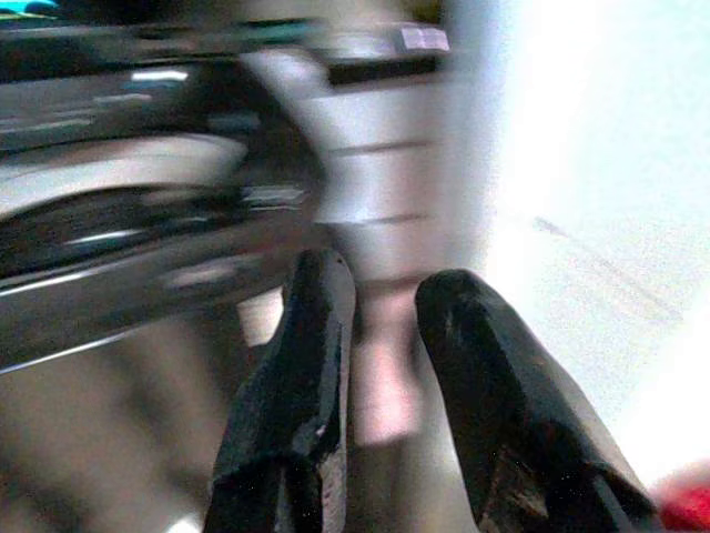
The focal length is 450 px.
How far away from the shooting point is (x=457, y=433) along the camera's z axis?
7.7cm

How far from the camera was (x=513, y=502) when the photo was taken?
62 millimetres

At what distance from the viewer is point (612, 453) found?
2.34 inches

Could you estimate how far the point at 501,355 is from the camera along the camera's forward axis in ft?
0.226
